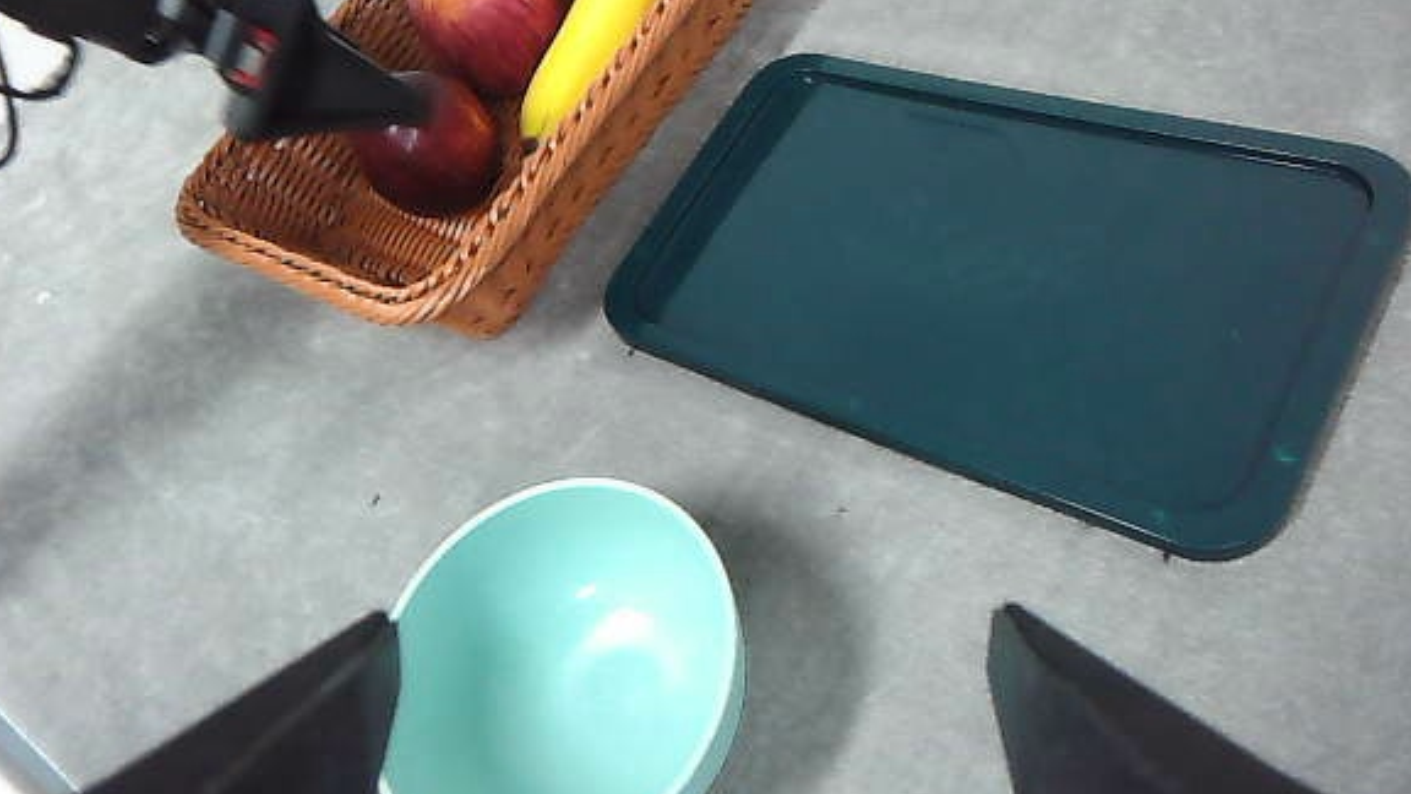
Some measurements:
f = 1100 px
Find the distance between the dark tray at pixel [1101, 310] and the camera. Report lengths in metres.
Looks like 0.386 metres.
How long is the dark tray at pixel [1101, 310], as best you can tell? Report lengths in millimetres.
About 268 millimetres.
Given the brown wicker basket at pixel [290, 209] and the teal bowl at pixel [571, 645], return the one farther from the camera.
Farther: the brown wicker basket
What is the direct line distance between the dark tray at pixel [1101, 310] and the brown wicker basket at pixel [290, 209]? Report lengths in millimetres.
Straight line: 384 millimetres.
